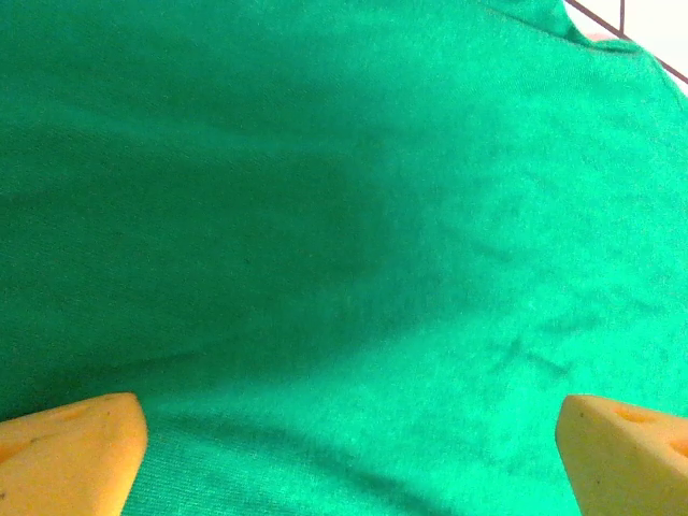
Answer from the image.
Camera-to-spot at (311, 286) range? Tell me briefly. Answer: Around 116 millimetres.
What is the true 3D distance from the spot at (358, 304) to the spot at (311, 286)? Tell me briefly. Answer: 16 millimetres
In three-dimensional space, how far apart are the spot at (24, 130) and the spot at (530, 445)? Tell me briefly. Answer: About 175 millimetres.
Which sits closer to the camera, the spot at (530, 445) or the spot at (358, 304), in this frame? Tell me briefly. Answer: The spot at (358, 304) is closer.
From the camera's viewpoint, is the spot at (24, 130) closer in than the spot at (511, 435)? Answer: Yes
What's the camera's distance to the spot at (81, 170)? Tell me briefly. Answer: About 92 millimetres.
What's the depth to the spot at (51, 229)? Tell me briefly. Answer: About 89 millimetres from the camera.
